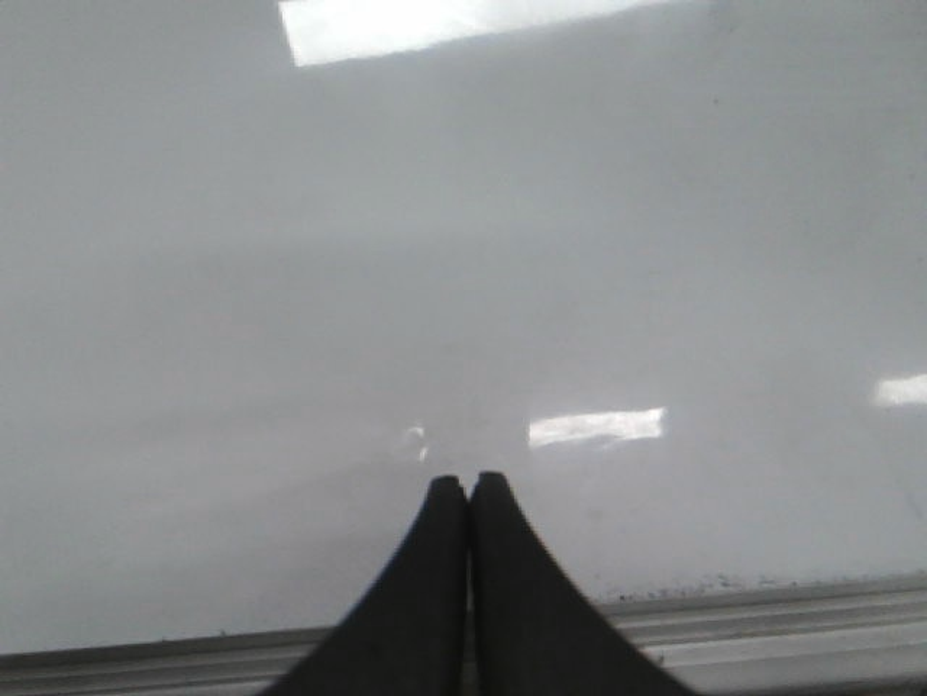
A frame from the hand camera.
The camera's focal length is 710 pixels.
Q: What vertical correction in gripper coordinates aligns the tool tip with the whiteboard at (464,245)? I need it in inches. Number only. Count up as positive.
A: +1.4
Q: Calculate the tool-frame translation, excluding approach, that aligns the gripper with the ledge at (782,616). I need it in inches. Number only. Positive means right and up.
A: +2.6, -1.5
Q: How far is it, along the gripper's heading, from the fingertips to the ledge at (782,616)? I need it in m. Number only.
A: 0.022
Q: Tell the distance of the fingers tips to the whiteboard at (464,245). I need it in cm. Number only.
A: 6.1
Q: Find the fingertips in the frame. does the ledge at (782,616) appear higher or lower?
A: lower
